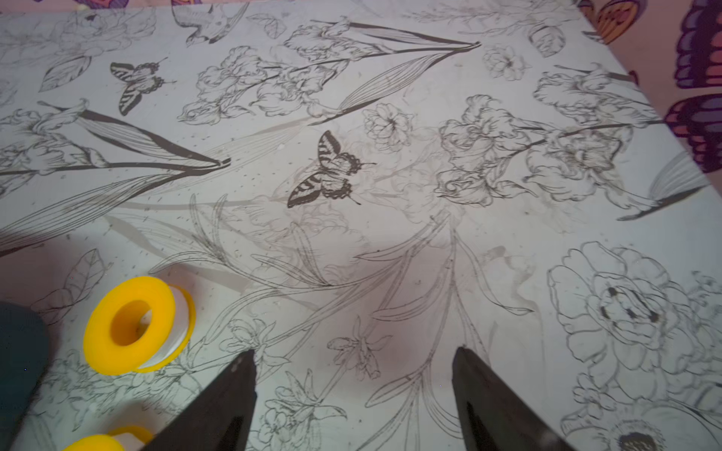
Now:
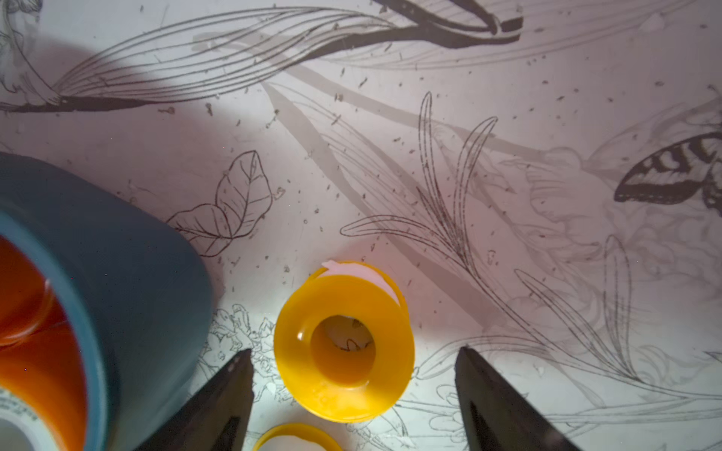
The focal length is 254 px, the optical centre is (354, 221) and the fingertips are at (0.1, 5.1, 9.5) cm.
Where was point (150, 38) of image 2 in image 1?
[36, 214]
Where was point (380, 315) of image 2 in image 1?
[153, 291]
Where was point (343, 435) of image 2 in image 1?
[153, 419]
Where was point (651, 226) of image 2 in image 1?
[307, 212]
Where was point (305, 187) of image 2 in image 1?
[126, 257]
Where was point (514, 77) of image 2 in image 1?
[231, 177]
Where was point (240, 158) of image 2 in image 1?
[85, 255]
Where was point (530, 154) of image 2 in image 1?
[245, 202]
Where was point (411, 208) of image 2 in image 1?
[189, 245]
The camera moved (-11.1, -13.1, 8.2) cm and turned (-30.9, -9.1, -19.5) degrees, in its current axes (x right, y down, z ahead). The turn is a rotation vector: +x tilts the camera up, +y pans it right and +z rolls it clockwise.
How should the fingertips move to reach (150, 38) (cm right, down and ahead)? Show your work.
Match in image 1: (36, 214)
Lens distortion: small, but non-square pixels can throw off triangulation
Depth ≈ 12.6 cm
Right of the camera ≈ -10.1 cm
Down from the camera ≈ -8.5 cm
From the fingertips = (right, down, depth) - fingertips = (-10.1, -8.5, 12.6) - (0.1, 5.1, 9.5) = (-10.2, -13.6, 3.1) cm
Would the fingertips close on that exact spot? no
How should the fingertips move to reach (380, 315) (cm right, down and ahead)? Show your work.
Match in image 1: (153, 291)
Lens distortion: small
Corrected for the turn = (153, 291) rotated by (30.9, 9.1, 19.5) degrees = (213, 90)
Shift in y = 90 - 315 = -225 px
Pixels from centre = 90 - 221 = -131 px
Depth = (focal length * move down - pixels from centre * move ahead) / shift = (254 * (-13.1) - (-131) * 8.2) / (-225) = (-3327.4 - (-1074.2)) / (-225) = -2253.2 / (-225) = 10.0 cm
Right of the camera ≈ 1.0 cm
Down from the camera ≈ 3.4 cm
From the fingertips = (right, down, depth) - fingertips = (1.0, 3.4, 10.0) - (0.1, 5.1, 9.5) = (0.9, -1.7, 0.5) cm
Would the fingertips close on that exact spot? maybe
